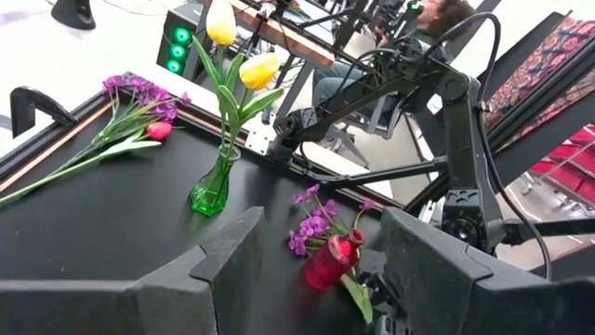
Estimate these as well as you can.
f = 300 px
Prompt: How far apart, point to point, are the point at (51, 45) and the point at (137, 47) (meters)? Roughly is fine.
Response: 0.5 m

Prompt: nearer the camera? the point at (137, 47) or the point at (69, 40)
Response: The point at (69, 40)

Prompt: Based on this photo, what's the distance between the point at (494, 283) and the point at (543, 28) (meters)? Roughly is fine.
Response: 3.6 m

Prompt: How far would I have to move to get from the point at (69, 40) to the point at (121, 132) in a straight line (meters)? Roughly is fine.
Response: 2.0 m

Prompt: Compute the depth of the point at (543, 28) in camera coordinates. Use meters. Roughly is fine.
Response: 2.7 m

